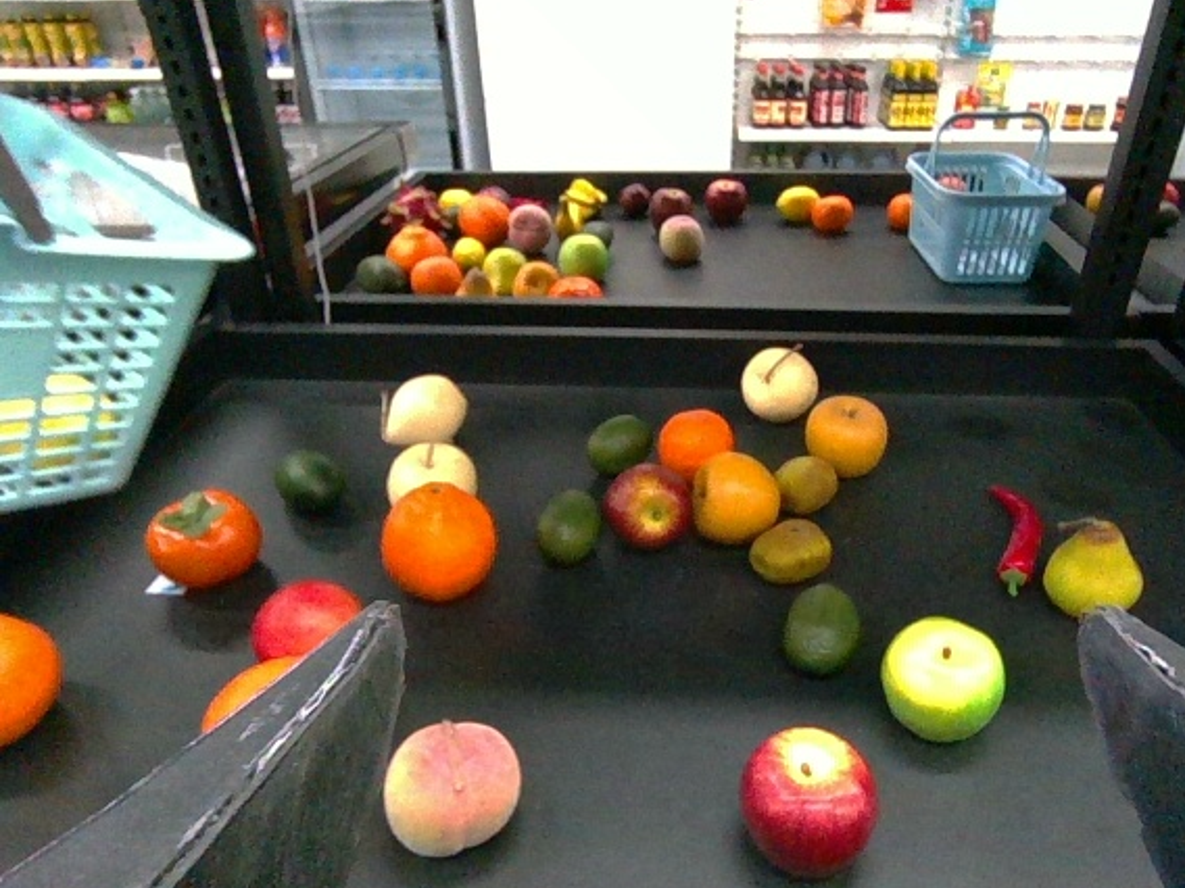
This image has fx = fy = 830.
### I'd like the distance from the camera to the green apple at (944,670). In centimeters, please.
About 57.5cm.

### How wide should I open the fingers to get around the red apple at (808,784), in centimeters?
About 8.0cm.

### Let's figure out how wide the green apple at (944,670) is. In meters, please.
About 0.084m.

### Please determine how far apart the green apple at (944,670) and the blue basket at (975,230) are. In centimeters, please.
About 96.5cm.

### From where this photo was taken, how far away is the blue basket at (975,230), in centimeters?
About 133.7cm.

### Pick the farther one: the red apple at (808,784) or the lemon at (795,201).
The lemon.

